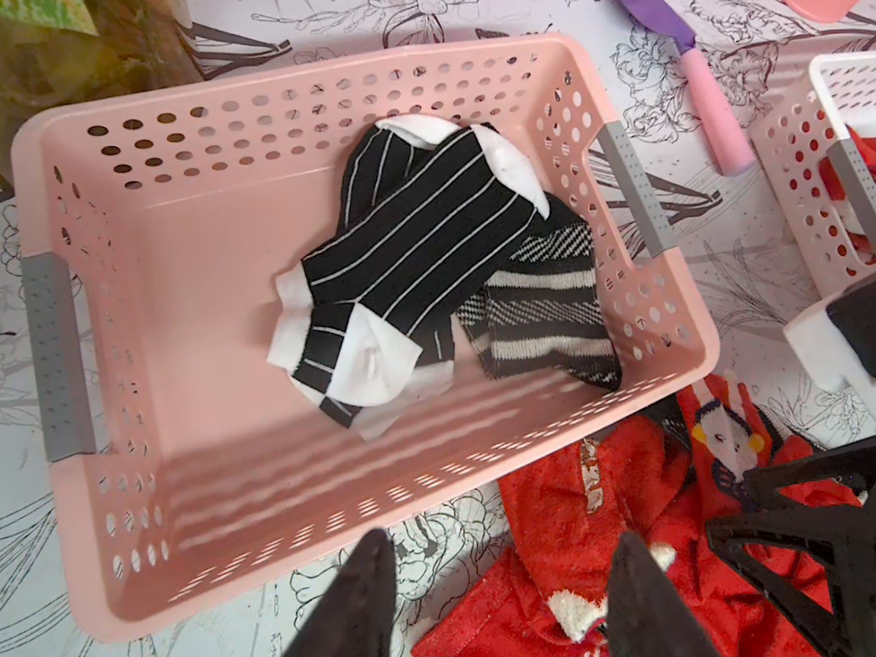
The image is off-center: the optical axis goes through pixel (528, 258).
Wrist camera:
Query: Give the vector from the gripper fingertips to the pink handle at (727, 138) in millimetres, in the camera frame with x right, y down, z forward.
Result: 175, -137, 332
